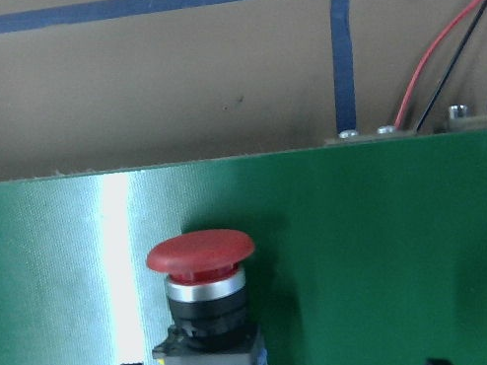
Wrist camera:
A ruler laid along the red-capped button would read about 38 mm.
